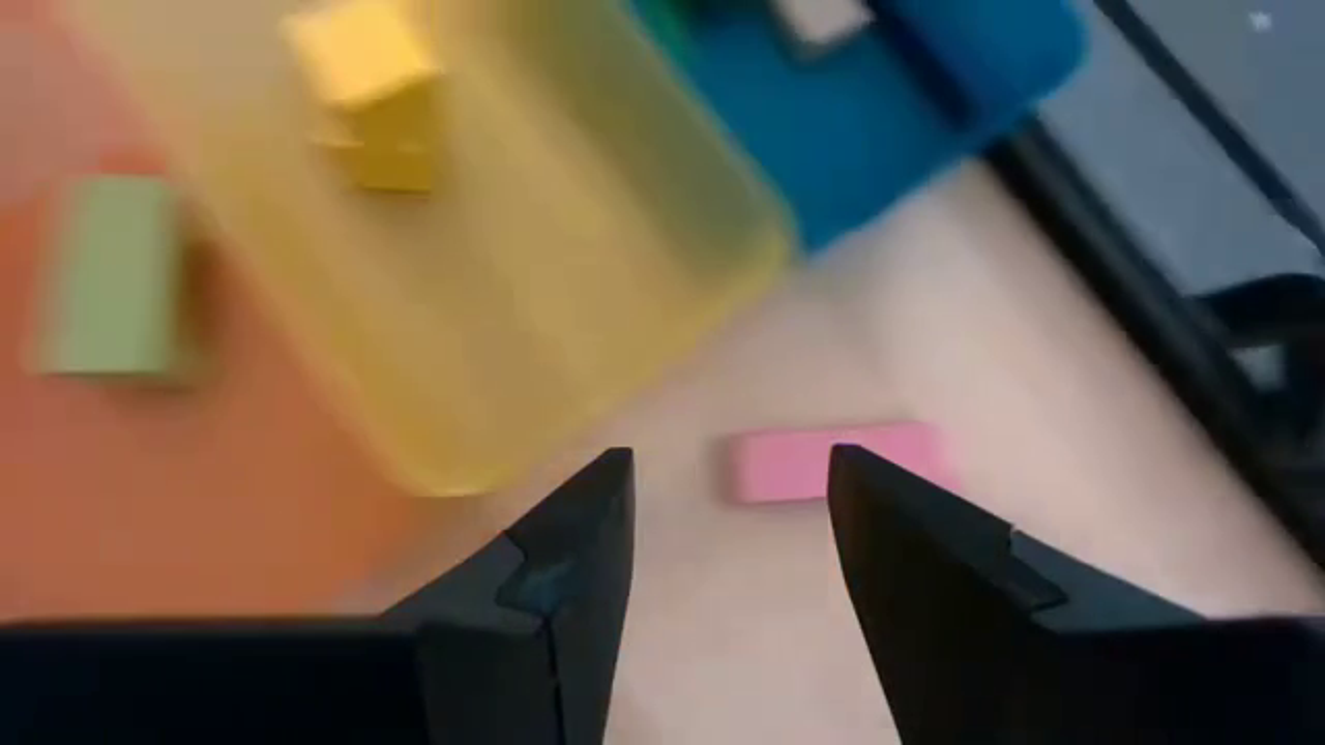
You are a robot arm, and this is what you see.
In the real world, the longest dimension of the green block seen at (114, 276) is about 6.1 cm.
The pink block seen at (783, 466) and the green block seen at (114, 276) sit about 21.5 cm from each other.
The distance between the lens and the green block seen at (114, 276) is 19.4 cm.
